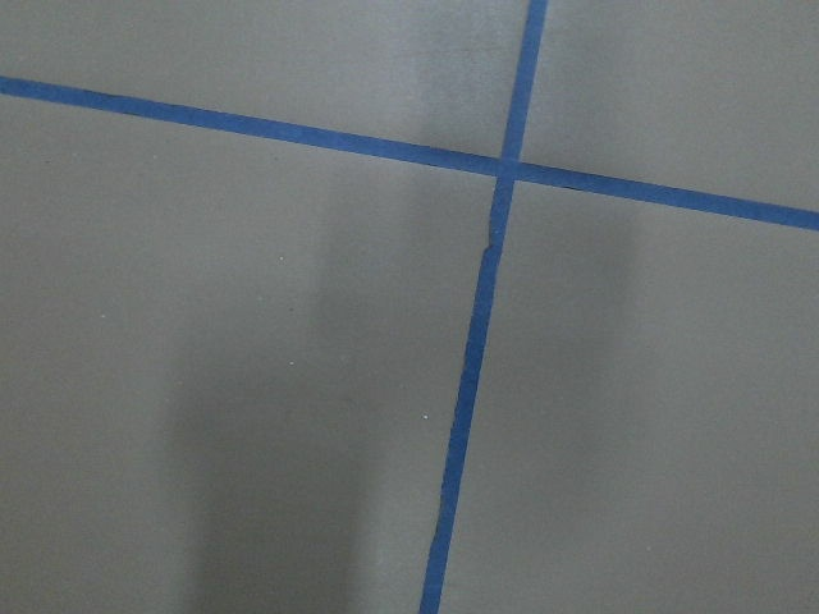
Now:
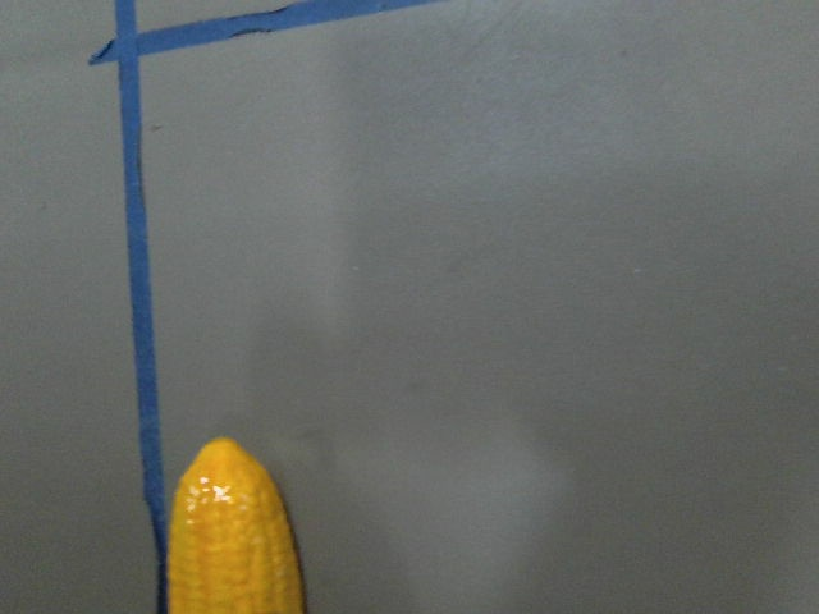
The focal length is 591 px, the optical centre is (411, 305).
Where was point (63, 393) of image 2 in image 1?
out of view
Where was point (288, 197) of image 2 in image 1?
out of view
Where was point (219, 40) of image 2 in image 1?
out of view
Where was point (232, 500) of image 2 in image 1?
out of view
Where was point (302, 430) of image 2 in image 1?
out of view
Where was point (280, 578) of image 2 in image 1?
out of view
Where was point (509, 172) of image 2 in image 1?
[46, 226]
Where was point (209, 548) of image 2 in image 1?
out of view
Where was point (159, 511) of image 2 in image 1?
out of view
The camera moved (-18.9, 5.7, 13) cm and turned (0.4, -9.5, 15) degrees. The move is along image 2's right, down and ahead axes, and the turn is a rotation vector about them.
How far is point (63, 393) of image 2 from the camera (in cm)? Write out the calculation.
Match in image 1: out of view, so can't triangulate
Estimated depth ~ 26.4 cm
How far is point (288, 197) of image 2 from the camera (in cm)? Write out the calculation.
Match in image 1: out of view, so can't triangulate
Estimated depth ~ 24.6 cm
